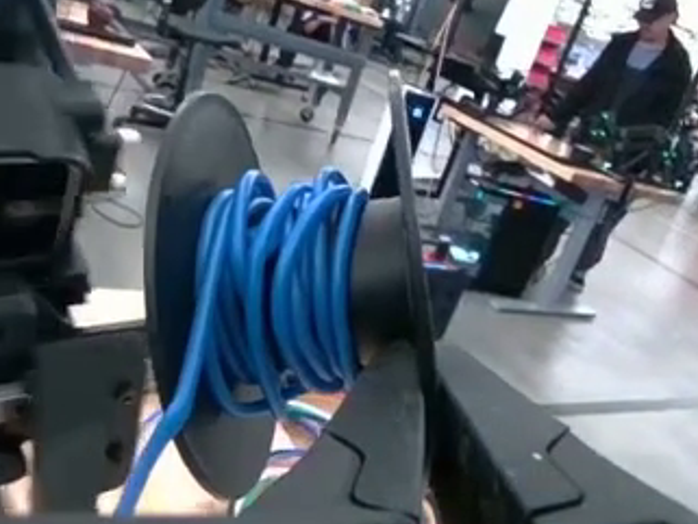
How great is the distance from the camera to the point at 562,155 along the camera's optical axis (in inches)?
127.22

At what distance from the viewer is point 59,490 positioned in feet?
0.568

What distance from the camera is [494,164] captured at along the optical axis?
366.4cm

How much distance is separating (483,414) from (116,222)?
3016 mm

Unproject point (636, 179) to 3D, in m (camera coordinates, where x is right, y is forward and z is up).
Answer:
(1.385, 3.366, 0.400)

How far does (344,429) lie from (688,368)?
147.69 inches

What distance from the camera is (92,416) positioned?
182 millimetres

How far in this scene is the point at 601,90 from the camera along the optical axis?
3.398m

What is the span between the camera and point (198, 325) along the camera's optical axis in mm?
111

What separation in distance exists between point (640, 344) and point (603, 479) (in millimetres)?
3759

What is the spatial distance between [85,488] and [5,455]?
3.4 cm

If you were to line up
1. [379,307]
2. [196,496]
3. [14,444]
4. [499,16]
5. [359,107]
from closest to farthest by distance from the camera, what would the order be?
1. [379,307]
2. [14,444]
3. [196,496]
4. [499,16]
5. [359,107]

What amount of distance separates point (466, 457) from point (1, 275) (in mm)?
158

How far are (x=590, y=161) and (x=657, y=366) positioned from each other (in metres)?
1.020

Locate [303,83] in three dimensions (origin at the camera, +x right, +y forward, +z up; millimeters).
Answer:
(-342, 5223, 1336)

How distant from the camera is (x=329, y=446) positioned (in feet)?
0.226

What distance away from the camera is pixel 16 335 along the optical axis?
0.609 ft

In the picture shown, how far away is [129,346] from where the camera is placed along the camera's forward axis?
7.53 inches

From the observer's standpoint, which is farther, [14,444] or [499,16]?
[499,16]

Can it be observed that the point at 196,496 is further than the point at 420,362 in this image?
Yes

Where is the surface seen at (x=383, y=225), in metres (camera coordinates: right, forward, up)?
(0.006, 0.117, 0.006)

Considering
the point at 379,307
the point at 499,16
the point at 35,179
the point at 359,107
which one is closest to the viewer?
the point at 379,307

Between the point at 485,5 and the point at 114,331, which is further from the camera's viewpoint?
the point at 485,5
